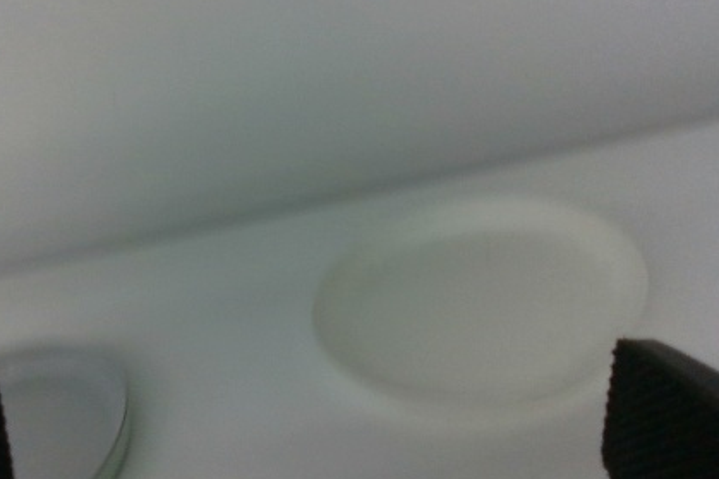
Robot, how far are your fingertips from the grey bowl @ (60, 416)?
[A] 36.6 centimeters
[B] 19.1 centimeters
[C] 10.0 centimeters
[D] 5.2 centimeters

A

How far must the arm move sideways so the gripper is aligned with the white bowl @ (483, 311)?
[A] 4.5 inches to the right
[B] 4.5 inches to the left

A

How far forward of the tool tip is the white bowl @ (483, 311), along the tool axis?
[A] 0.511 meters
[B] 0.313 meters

B

